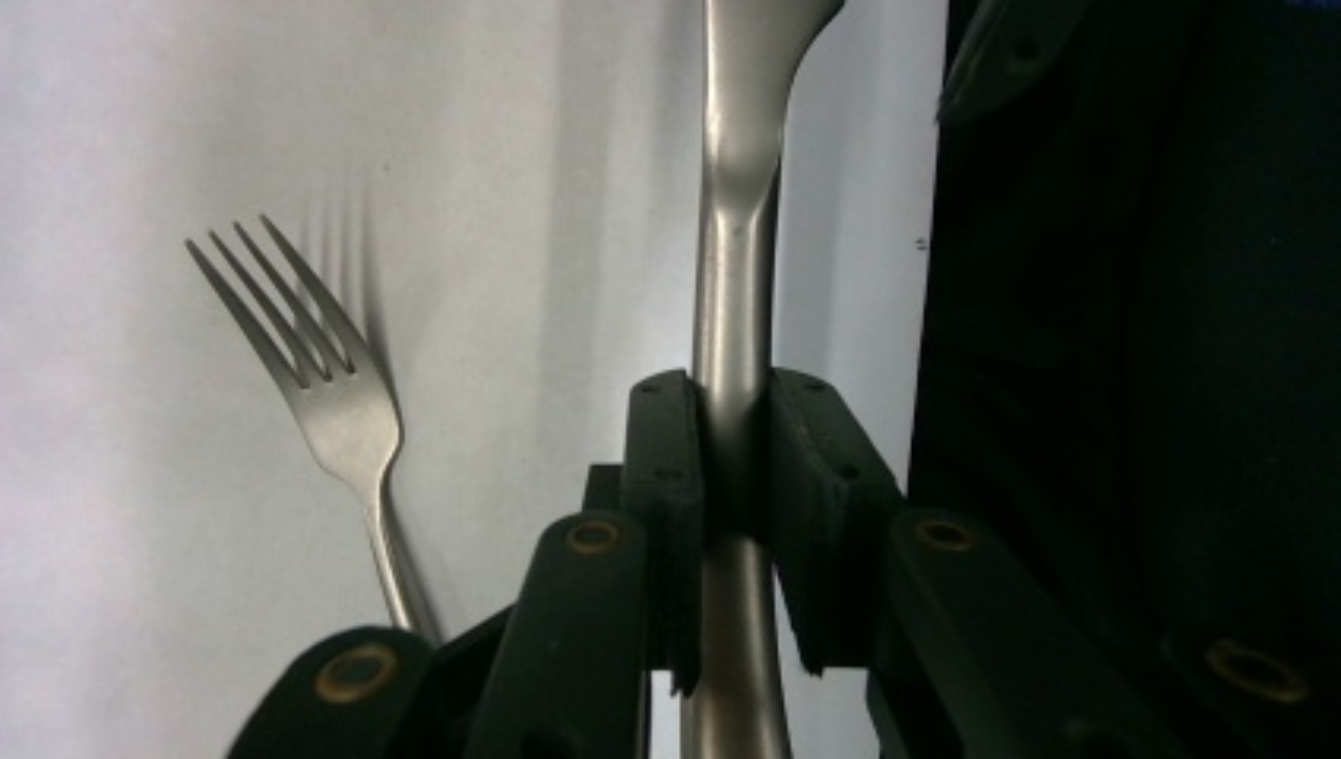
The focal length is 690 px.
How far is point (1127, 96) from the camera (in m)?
0.196
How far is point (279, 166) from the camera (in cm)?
16.4
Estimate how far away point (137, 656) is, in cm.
16.7
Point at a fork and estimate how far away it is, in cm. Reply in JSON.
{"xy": [333, 384], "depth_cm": 16.5}
